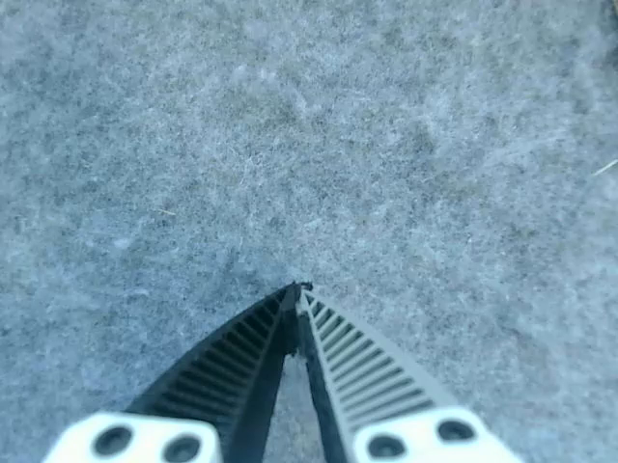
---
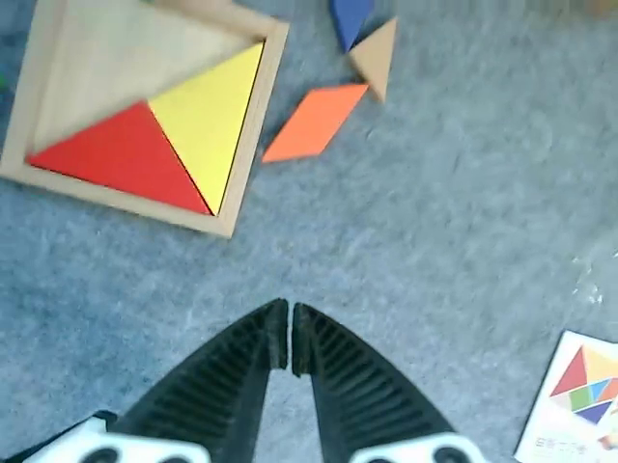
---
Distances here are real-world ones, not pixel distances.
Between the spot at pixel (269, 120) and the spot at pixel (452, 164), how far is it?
11.4 centimetres.

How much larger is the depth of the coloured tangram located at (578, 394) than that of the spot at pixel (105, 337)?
5.9 centimetres.

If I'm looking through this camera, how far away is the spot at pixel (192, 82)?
23.0 centimetres.

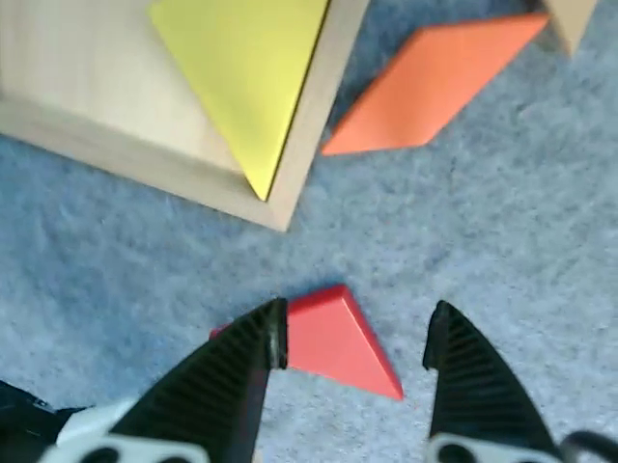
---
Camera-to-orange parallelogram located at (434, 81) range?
13.1 centimetres.

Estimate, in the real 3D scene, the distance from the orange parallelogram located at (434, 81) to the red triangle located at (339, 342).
11.4 centimetres.

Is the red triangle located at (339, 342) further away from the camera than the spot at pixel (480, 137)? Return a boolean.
True

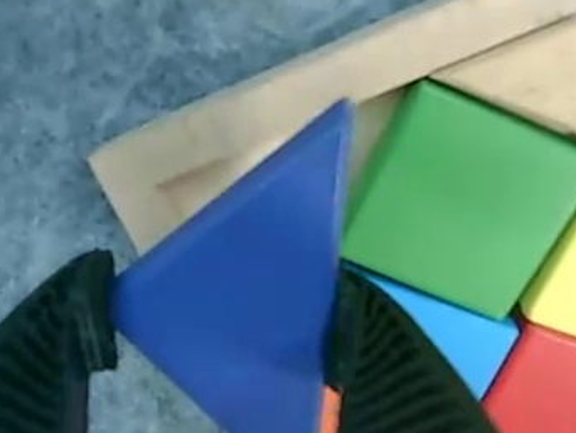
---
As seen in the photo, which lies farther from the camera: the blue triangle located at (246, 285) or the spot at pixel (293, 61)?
The spot at pixel (293, 61).

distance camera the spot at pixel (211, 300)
11.4 centimetres.

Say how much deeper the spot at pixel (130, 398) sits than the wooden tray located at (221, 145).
3.3 centimetres.

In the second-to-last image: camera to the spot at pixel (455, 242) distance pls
16.8 centimetres.

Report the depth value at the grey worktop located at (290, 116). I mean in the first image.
14.1 centimetres.

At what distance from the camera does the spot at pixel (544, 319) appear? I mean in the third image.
18.2 centimetres.

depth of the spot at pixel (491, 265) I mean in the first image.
13.0 centimetres.

